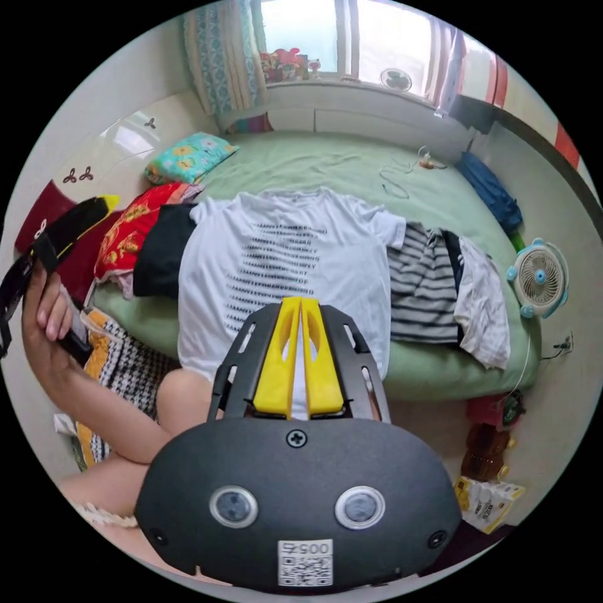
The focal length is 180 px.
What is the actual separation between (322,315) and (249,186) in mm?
733

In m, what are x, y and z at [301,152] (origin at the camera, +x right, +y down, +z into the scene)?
(-0.008, -0.805, 0.728)

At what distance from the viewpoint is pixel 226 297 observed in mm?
402

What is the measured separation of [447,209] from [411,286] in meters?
0.54

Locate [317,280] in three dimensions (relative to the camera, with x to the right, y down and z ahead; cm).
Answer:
(3.4, -5.8, 41.8)

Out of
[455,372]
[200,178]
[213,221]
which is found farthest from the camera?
[200,178]

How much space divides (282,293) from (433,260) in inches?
16.34

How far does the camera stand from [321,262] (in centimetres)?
43.6

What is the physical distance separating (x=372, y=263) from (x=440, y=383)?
33.5cm

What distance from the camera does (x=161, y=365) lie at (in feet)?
1.72

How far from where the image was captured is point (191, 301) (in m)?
0.37

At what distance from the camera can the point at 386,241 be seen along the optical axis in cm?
40.0

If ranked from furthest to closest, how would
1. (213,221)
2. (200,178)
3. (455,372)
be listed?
(200,178) → (213,221) → (455,372)

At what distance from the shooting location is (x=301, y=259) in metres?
0.44

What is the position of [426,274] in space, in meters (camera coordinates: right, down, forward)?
(0.316, -0.076, 0.381)

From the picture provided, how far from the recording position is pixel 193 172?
23.43 inches

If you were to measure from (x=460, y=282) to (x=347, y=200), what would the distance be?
0.42 meters

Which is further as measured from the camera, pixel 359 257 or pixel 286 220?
pixel 286 220

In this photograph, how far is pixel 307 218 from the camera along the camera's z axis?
489 millimetres

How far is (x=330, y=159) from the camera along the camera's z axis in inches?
27.32

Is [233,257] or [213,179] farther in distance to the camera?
[213,179]

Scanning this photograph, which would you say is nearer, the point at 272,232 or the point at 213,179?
the point at 272,232

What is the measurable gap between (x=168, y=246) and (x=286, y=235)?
34.0 cm
